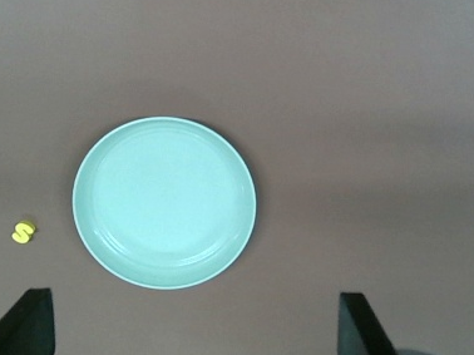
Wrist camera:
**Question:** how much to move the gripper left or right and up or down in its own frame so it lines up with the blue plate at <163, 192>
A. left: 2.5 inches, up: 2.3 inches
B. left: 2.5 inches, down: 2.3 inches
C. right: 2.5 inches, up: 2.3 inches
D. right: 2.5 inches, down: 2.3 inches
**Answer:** B

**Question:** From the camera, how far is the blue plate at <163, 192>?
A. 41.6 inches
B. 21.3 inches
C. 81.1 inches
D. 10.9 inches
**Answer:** B

